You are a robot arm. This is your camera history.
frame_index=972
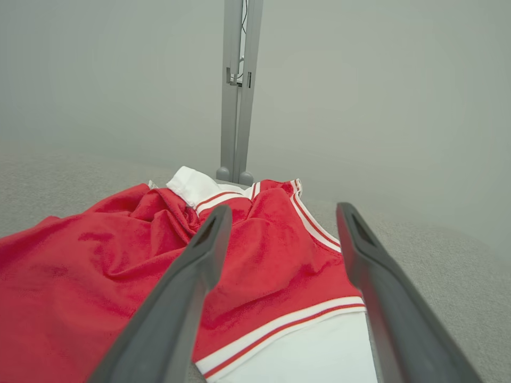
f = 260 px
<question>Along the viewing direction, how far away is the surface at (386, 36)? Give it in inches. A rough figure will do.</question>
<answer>21 inches</answer>
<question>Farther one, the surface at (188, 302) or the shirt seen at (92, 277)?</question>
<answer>the shirt seen at (92, 277)</answer>
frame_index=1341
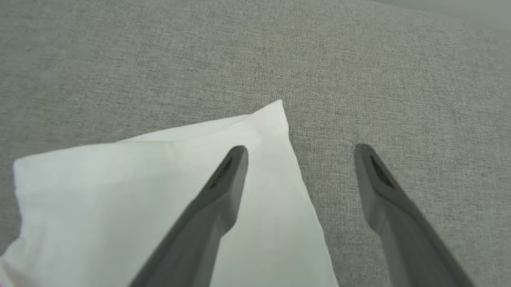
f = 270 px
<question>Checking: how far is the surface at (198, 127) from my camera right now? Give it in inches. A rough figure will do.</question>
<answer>6 inches</answer>
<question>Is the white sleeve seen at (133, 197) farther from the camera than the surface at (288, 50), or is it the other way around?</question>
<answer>the surface at (288, 50)</answer>
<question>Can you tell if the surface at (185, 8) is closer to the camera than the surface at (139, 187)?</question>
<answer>no</answer>
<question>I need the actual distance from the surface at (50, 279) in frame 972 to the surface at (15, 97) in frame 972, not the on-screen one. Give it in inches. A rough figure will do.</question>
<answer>35 inches</answer>
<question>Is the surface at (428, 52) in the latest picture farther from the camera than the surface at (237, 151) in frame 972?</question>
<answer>no</answer>
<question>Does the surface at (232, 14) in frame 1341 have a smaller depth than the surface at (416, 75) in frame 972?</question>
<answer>yes</answer>
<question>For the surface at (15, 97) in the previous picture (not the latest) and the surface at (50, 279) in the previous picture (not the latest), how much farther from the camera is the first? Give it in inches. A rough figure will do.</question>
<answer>23 inches</answer>
